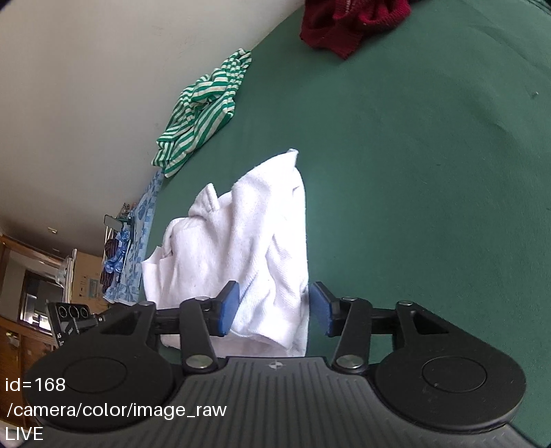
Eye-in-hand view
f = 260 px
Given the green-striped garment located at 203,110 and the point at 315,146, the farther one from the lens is the green-striped garment located at 203,110.
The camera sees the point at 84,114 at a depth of 59.7 cm.
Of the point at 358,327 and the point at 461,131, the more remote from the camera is the point at 461,131.
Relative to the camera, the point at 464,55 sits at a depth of 14.3 cm.
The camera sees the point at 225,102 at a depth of 40.4 cm.
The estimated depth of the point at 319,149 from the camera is 24.5 cm.
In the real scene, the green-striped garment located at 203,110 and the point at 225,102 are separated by 7.2 cm, point to point.
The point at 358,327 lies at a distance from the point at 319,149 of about 20.3 cm.
